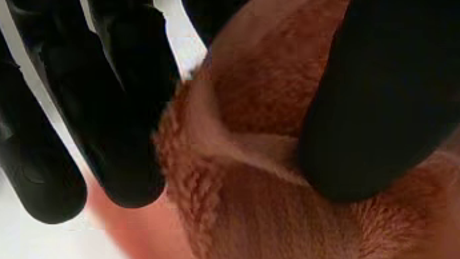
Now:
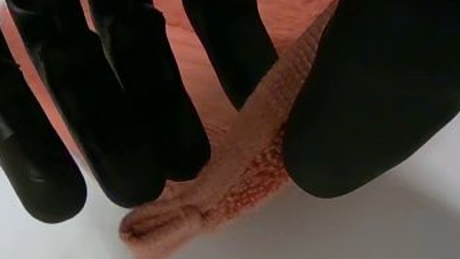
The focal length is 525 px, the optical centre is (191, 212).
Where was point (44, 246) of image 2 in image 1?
out of view
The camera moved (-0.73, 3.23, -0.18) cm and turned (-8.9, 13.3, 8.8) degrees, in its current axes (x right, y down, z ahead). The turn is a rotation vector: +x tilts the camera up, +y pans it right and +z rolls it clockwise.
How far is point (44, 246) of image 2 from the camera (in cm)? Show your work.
Match in image 1: out of view, so can't triangulate
Depth by eye ≈ 26.1 cm
